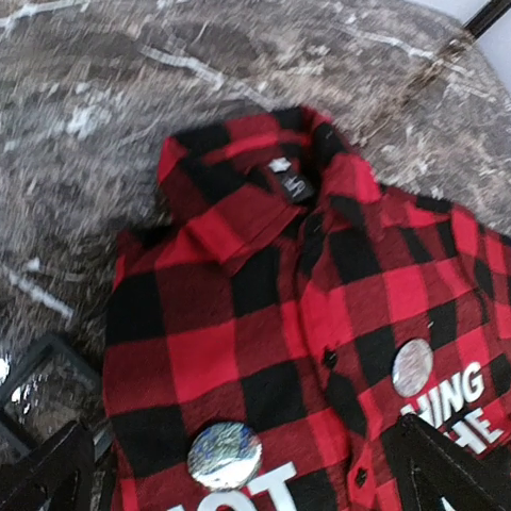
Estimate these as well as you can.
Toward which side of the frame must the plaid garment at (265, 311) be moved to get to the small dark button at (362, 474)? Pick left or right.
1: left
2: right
2
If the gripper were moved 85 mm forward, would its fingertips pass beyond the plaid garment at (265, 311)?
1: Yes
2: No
2
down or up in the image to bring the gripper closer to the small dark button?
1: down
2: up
1
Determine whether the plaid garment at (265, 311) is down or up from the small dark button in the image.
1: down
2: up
2
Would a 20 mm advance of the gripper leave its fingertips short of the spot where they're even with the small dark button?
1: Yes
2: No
1
